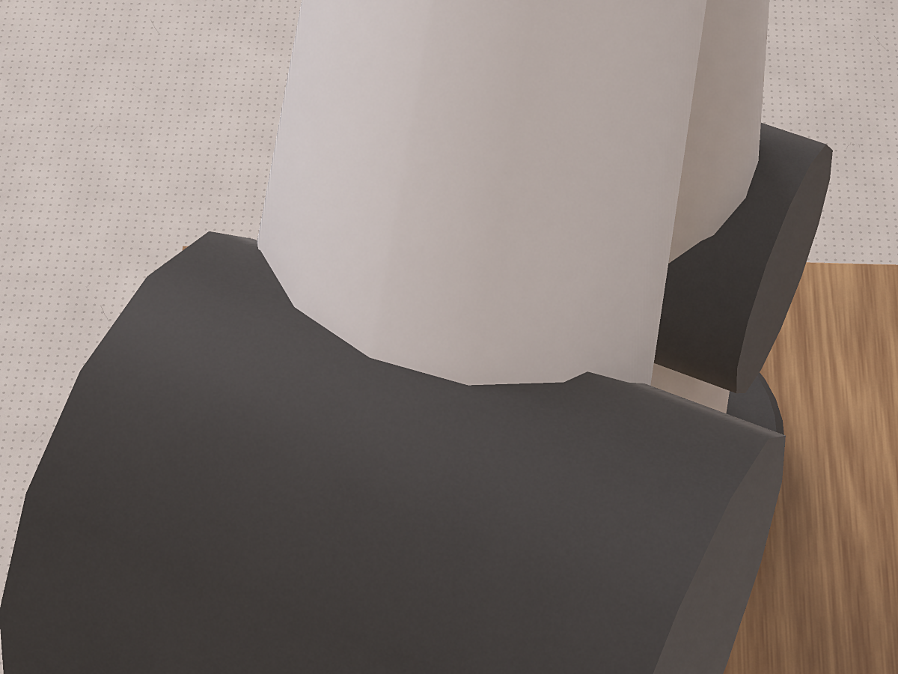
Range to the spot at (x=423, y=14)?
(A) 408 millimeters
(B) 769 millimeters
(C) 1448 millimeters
A
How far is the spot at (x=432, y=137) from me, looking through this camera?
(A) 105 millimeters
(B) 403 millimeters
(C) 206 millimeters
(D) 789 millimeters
B
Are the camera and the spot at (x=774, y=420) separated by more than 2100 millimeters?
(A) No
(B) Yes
A
